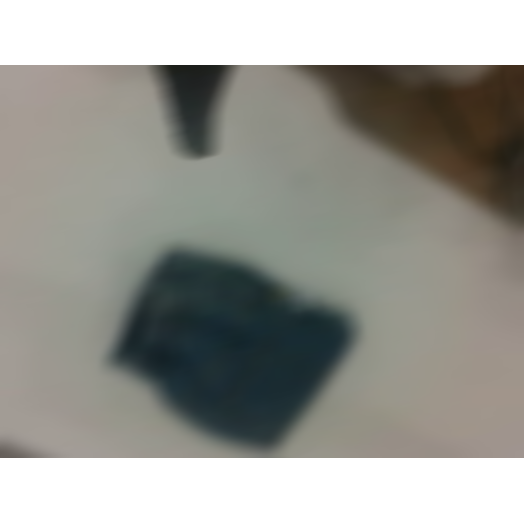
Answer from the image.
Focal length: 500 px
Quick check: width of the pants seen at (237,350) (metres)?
Somewhere near 0.230 m.
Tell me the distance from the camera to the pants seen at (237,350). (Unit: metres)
Looks like 0.557 m.
